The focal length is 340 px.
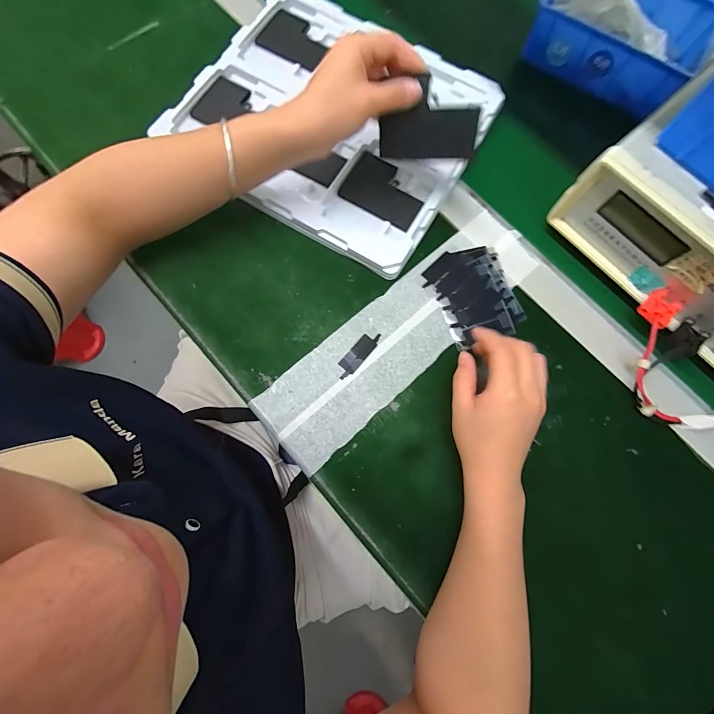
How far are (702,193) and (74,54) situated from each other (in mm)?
708

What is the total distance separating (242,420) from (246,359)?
0.232 meters

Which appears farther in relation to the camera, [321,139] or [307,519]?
[307,519]

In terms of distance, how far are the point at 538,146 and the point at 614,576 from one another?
1.654 feet

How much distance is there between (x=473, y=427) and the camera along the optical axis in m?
0.268

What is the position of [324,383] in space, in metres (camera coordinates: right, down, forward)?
(-0.033, 0.027, 0.339)

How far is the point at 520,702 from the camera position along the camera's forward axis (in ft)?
0.786

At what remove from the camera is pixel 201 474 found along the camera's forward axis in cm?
30.1

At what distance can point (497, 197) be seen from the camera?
1.566 feet

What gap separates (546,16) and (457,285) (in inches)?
13.45

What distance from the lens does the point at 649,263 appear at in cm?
33.2

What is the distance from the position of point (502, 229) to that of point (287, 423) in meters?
0.321

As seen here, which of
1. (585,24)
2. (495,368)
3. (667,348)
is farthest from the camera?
(585,24)

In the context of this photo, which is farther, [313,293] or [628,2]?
[628,2]

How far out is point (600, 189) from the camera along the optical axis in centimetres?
32.0

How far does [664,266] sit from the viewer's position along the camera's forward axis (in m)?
0.322

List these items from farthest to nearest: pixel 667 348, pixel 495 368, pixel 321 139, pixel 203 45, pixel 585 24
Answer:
pixel 203 45 > pixel 585 24 > pixel 667 348 > pixel 321 139 > pixel 495 368

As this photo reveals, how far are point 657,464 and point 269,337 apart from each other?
40.6 cm

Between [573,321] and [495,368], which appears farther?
[573,321]

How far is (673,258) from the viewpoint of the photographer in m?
0.312

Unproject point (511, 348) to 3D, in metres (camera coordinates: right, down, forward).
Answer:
(0.123, -0.007, 0.269)

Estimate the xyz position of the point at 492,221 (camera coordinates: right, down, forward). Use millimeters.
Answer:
(156, -156, 390)

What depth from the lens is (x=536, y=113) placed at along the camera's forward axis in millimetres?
451
